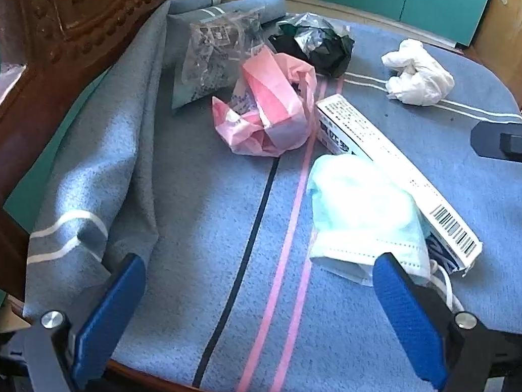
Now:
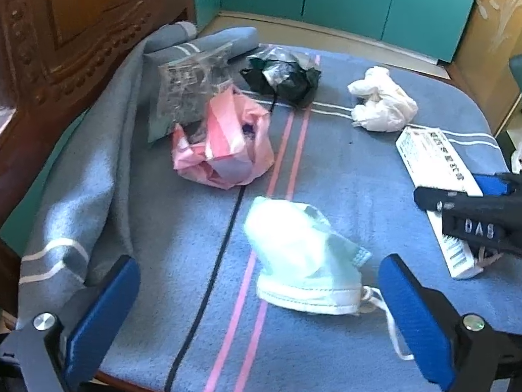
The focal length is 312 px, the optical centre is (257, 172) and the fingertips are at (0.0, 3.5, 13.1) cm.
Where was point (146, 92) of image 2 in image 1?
[170, 56]
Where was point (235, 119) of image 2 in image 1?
[282, 77]
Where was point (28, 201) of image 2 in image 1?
[39, 172]
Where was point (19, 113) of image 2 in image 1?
[31, 71]
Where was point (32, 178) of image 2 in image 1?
[43, 145]
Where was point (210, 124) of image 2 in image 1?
[253, 84]
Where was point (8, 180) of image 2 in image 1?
[16, 145]
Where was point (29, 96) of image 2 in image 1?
[42, 52]
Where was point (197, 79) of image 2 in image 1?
[230, 40]
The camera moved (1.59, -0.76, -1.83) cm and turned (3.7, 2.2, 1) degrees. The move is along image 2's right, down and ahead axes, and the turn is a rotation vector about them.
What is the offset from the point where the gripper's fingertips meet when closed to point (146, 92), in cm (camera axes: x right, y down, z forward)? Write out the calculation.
Same point in image 1: (170, 56)
Lens distortion: too large to triangulate
Estimated depth ≈ 25.0 cm
Right of the camera ≈ -9.6 cm
Down from the camera ≈ -6.9 cm
Offset = (right, down, depth) − fingertips = (-9.6, -6.9, 25.0) − (0.0, 3.5, 13.1) = (-9.6, -10.4, 11.9) cm
Between the fingers? no
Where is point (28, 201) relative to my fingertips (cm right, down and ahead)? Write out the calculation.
Same point in image 1: (39, 172)
Lens distortion: too large to triangulate
Estimated depth ≈ 15.5 cm
Right of the camera ≈ -14.3 cm
Down from the camera ≈ 1.8 cm
Offset = (right, down, depth) − fingertips = (-14.3, 1.8, 15.5) − (0.0, 3.5, 13.1) = (-14.3, -1.7, 2.4) cm
Between the fingers? no
